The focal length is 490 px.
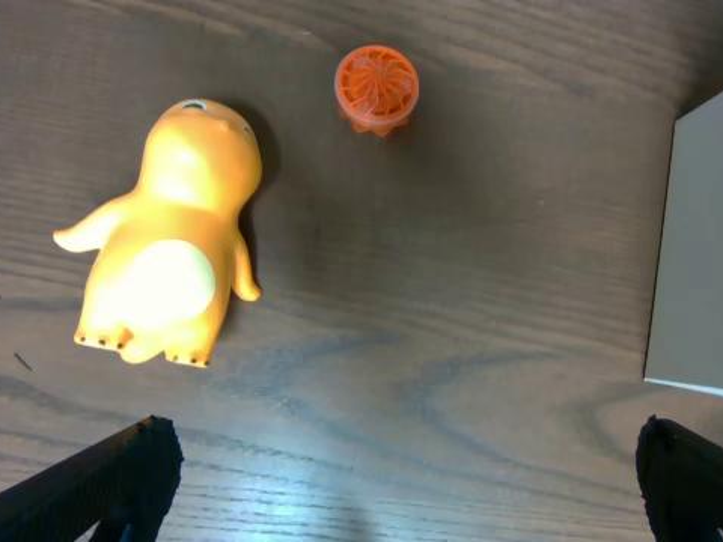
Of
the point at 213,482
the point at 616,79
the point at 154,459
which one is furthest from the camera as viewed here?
the point at 616,79

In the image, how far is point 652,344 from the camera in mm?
304

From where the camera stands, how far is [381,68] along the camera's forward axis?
0.985ft

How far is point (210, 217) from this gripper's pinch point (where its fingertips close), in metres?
0.193

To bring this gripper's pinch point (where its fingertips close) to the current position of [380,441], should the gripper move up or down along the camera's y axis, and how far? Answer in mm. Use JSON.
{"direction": "down", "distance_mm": 69}

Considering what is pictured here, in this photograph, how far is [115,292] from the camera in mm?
233

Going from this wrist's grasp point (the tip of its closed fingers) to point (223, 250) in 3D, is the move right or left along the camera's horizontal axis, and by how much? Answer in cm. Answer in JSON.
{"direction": "left", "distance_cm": 7.8}

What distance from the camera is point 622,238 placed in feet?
1.042

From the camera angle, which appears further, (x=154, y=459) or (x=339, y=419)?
(x=339, y=419)

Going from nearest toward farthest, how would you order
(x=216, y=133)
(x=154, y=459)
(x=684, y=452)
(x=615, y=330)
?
(x=684, y=452)
(x=154, y=459)
(x=216, y=133)
(x=615, y=330)

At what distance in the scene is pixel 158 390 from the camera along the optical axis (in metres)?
0.293

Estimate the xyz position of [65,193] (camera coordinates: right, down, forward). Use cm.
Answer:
(-17.6, -4.6, 30.6)

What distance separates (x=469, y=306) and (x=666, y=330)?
12.6cm

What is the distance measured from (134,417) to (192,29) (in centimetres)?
24.3

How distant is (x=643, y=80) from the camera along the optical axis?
0.334 metres

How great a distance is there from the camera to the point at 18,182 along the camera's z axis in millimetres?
306

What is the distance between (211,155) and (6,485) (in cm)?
21.5

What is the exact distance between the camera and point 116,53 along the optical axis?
0.319 metres

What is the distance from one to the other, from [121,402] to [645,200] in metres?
0.358

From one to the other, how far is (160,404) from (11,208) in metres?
0.145

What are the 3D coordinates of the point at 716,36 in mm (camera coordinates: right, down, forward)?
(265, -176, 342)

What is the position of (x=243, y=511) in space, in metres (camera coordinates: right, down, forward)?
(-0.067, 0.138, 0.286)

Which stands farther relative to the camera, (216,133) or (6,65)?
(6,65)

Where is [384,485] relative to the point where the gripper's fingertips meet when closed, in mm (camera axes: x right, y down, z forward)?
(7, 94, 196)

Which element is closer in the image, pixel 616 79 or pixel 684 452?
pixel 684 452

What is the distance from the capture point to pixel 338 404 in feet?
0.971

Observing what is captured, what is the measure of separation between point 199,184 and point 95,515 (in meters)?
0.196
